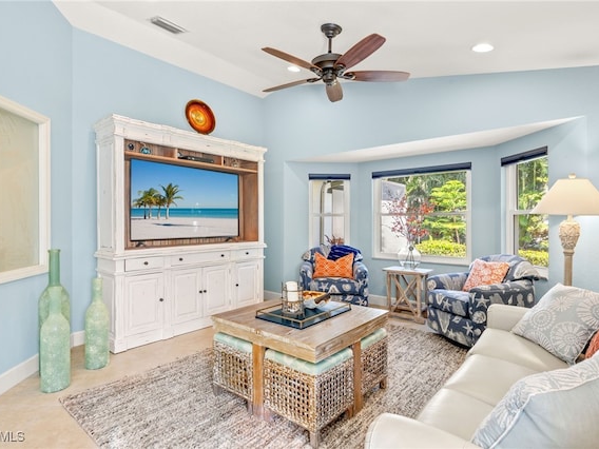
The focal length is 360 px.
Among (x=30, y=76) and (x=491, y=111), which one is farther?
(x=491, y=111)

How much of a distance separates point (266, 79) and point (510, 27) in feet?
9.73

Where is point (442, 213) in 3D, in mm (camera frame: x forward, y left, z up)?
(4971, -1945, 151)

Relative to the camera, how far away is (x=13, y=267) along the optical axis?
2750 millimetres

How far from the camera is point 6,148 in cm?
270

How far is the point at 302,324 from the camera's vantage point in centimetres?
228

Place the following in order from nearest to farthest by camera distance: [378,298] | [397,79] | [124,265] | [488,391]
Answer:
[488,391]
[397,79]
[124,265]
[378,298]

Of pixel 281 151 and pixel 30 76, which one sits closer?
pixel 30 76

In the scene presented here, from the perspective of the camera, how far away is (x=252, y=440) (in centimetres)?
203

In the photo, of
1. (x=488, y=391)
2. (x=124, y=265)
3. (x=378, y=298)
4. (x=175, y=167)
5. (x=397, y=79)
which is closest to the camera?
(x=488, y=391)

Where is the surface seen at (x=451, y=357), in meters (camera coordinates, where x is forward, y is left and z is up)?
(3.23, -1.35, -1.18)

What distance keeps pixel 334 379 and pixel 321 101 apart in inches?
156

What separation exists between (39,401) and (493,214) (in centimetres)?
489

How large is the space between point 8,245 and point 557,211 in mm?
4371

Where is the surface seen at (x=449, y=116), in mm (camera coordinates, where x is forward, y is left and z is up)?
(3965, -1631, 1176)

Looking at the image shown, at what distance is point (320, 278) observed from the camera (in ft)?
15.5

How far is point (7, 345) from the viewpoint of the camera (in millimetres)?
2637

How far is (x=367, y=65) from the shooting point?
347 centimetres

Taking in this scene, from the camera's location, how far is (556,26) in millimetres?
2417

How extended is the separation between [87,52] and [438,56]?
338 centimetres

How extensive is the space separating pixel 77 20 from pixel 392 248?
15.2 ft

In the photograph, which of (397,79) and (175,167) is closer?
(397,79)

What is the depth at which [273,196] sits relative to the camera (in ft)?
18.1
